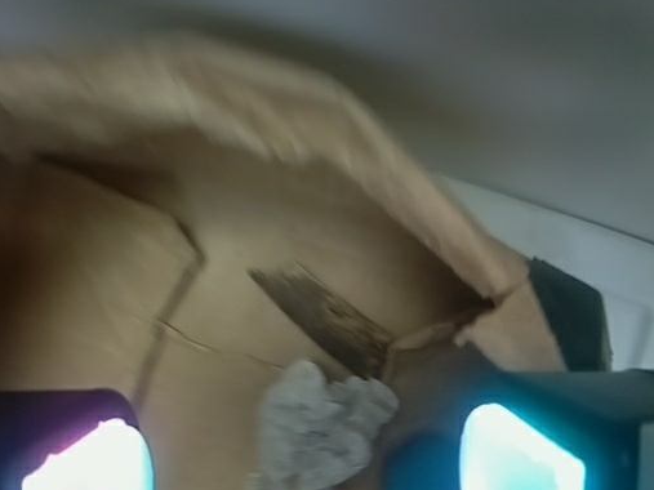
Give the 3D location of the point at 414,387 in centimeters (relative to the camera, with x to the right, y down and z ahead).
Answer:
(3.8, 6.1, 18.4)

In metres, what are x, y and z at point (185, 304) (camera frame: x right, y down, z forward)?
(-0.063, 0.027, 0.186)

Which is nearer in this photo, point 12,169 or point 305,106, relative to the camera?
point 305,106

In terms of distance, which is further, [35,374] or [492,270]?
[35,374]

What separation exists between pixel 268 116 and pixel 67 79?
0.140 ft

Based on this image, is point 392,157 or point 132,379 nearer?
point 392,157

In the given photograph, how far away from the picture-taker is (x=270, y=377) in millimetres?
188

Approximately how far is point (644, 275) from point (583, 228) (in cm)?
3.4

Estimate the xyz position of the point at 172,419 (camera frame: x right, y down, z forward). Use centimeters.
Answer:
(-7.0, 8.0, 18.4)

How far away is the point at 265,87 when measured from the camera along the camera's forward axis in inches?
3.63

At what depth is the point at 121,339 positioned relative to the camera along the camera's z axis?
182mm

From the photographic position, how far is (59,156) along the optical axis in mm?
180

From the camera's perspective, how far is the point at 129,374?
0.181m

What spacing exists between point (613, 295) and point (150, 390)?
0.207 metres

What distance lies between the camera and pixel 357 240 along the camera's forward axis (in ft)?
0.613

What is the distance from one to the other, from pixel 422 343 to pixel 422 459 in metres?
0.052

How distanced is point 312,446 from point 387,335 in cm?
5.3

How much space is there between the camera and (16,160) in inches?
7.07

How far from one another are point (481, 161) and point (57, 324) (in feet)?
0.661

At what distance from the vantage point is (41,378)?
0.180 metres

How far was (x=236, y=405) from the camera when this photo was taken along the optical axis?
187 millimetres
